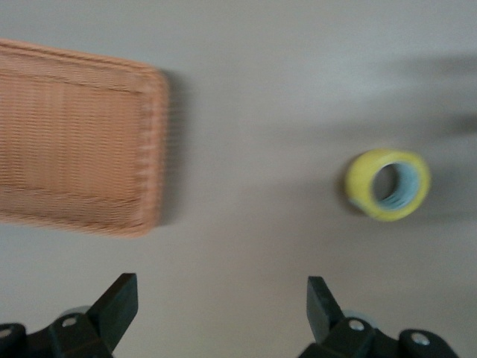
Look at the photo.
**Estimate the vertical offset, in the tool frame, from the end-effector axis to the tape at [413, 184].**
A correction of 3.4 centimeters up.

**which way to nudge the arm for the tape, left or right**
Right, judging by the image.

